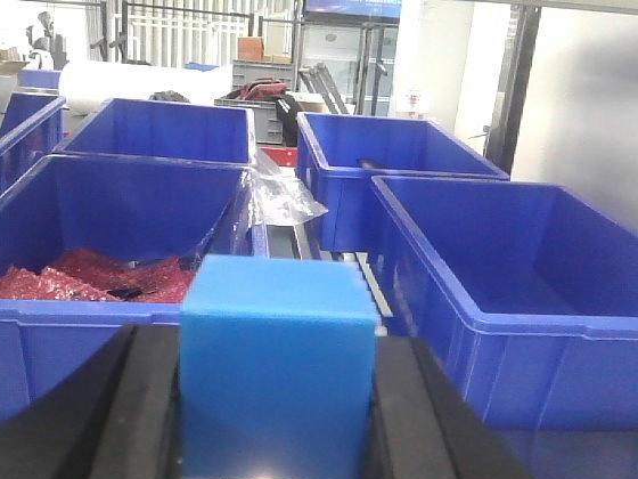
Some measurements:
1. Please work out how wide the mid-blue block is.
I'd say 3.3 centimeters.
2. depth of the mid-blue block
Roughly 9.5 centimeters from the viewpoint.
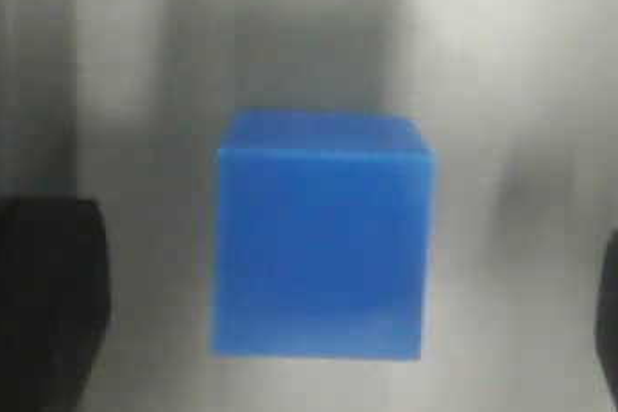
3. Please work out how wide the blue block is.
I'd say 3.3 centimeters.
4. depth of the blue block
Roughly 13.6 centimeters from the viewpoint.
